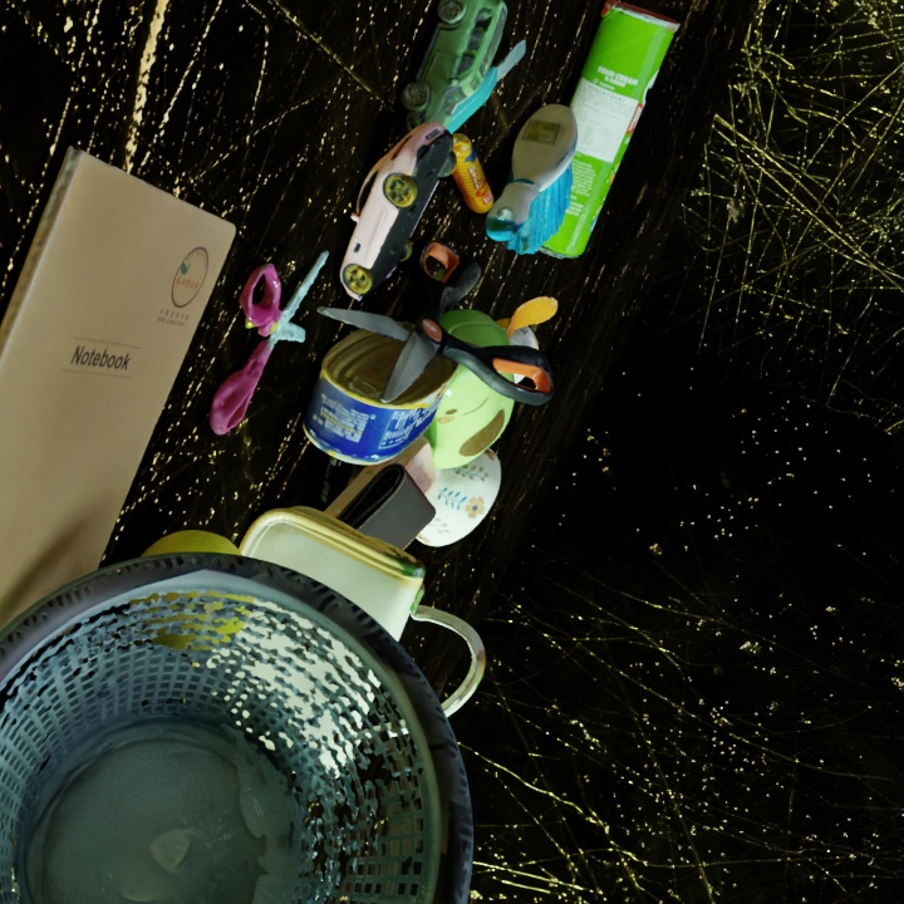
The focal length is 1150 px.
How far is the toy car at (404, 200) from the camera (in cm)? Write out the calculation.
Edge pixels: (438, 122), (346, 294)
Actual size across the view ≈ 11.6 cm
Size in pixels = √((438 − 346)² + (294 − 122)²) = 195 px
Depth = focal length × actual size ÷ size in pixels = 1150 × 11.6 ÷ 195 = 68.4 cm
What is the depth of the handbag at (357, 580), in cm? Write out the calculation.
Edge pixels: (267, 511), (482, 678)
Actual size across the view ≈ 18.3 cm
Size in pixels = √((482 − 267)² + (678 − 511)²) = 272 px
Depth = focal length × actual size ÷ size in pixels = 1150 × 18.3 ÷ 272 = 77.4 cm
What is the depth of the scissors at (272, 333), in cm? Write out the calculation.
Edge pixels: (271, 263), (222, 435)
Actual size across the view ≈ 9.7 cm
Size in pixels = √((271 − 222)² + (435 − 263)²) = 179 px
Depth = focal length × actual size ÷ size in pixels = 1150 × 9.7 ÷ 179 = 62.3 cm
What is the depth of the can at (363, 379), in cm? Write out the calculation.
Edge pixels: (399, 340), (351, 463)
Actual size across the view ≈ 8.9 cm
Size in pixels = √((399 − 351)² + (463 − 340)²) = 132 px
Depth = focal length × actual size ÷ size in pixels = 1150 × 8.9 ÷ 132 = 77.5 cm
